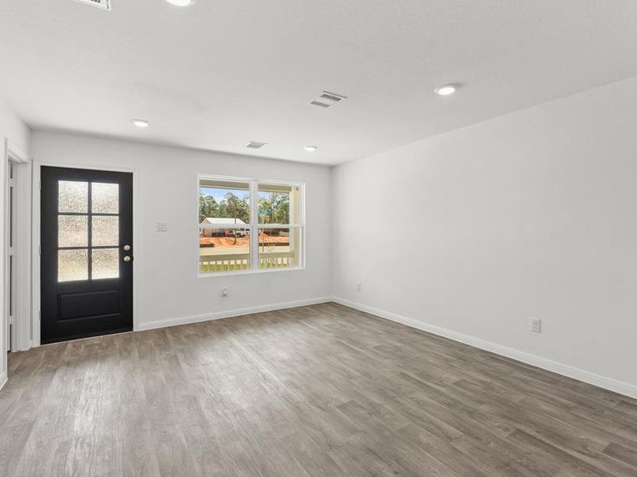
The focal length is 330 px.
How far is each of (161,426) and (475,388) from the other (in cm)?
243

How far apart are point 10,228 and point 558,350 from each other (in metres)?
5.77

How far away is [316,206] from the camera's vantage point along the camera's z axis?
594 centimetres

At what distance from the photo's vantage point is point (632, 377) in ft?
8.46

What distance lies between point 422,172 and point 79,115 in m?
3.95

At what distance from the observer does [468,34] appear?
198cm

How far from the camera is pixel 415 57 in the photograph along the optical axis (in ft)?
7.38

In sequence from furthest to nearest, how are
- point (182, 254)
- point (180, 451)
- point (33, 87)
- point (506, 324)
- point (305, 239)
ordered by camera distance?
point (305, 239) > point (182, 254) > point (506, 324) > point (33, 87) > point (180, 451)

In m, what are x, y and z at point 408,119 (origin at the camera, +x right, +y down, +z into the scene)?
(0.97, -1.29, 3.49)

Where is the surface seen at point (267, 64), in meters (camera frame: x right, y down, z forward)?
(-0.37, -1.26, 2.36)

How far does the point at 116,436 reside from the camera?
2.15 m

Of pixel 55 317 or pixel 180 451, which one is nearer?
pixel 180 451

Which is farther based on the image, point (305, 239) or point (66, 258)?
point (305, 239)

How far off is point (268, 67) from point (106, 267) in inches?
134

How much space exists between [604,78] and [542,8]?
1339 millimetres

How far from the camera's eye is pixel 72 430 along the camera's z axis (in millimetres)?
2231

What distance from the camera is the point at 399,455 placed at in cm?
194

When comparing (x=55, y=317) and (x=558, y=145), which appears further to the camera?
(x=55, y=317)

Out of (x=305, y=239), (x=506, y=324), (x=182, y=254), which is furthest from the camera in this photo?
(x=305, y=239)

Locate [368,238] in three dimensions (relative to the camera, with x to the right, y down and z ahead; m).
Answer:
(0.81, -0.01, 5.29)

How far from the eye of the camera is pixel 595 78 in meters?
2.55

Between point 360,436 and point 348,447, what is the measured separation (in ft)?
0.43

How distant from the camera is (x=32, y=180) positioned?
3.80 metres
